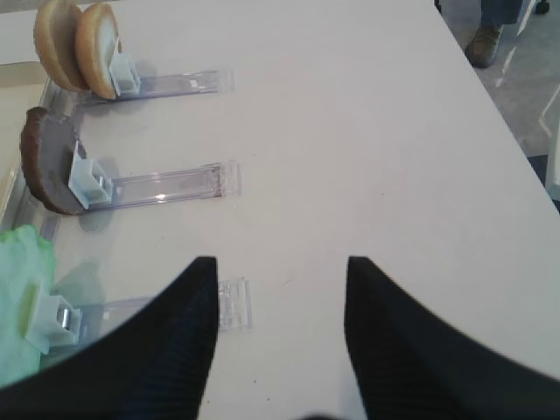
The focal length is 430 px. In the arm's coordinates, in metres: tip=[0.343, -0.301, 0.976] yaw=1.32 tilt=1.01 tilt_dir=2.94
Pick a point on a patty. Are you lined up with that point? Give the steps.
Patty: at (48, 162)
Spot straight below the gripper: (301, 414)
Error right in the image: about -0.189 m
Error up in the image: about 0.165 m
Image right, in the arm's axes = (cos(yaw), sin(yaw)) = (cos(1.32), sin(1.32)) = (0.248, 0.969)
Image up, in the arm's axes = (-sin(yaw), cos(yaw)) = (-0.969, 0.248)
Move = error right * image right + error up * image up = -0.189 * (0.248, 0.969) + 0.165 * (-0.969, 0.248) = (-0.207, -0.142) m
New position = tip + move = (0.343, -0.301) + (-0.207, -0.142) = (0.136, -0.443) m
Length of the move = sqrt((-0.207)^2 + (-0.142)^2) = 0.251 m
Lined up (within 0.02 m)? 0.251 >= 0.02, so no
